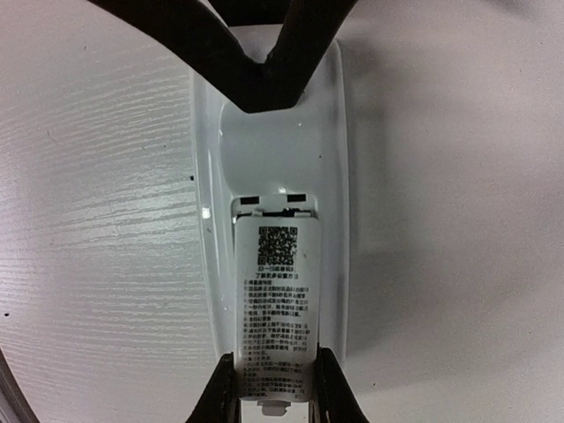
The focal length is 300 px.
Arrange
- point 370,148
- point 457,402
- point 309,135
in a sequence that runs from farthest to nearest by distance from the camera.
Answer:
point 457,402 → point 370,148 → point 309,135

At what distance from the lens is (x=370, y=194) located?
106 millimetres

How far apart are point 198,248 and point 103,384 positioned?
0.096 meters

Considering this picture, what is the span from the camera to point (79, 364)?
118 millimetres

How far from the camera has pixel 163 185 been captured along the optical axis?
0.104 metres

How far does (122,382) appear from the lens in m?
0.119

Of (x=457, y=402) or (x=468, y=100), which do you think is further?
(x=457, y=402)

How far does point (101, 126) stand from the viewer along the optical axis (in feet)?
0.326

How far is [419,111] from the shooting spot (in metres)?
0.101

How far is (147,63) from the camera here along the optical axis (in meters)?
0.096

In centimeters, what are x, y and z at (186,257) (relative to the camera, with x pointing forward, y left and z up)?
(10.9, 3.3, -1.7)

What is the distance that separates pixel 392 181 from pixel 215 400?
0.092 meters

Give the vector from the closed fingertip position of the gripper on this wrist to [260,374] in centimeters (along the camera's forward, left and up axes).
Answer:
(-1.6, 0.4, 0.6)

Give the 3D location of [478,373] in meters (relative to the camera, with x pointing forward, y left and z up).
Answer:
(0.124, -0.111, -0.088)

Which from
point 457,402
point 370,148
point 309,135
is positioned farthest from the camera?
point 457,402

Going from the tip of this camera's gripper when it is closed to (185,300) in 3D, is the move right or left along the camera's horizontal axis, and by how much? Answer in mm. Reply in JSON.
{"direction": "left", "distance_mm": 35}

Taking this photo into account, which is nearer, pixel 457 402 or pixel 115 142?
pixel 115 142

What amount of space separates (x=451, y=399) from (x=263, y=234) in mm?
147

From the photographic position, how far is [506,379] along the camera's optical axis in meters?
0.126

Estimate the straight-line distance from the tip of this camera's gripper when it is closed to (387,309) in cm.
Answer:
5.2

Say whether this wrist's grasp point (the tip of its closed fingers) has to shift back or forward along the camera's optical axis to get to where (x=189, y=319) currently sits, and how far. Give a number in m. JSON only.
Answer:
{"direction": "forward", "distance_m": 0.020}

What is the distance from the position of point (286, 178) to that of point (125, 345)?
0.104 meters

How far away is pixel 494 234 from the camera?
0.110 meters

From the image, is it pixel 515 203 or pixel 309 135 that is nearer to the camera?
pixel 309 135

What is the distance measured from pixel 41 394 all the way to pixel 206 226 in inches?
6.32

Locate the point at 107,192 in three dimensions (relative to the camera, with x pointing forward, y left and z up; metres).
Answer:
(0.104, 0.064, 0.008)

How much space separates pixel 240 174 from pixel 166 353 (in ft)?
0.286
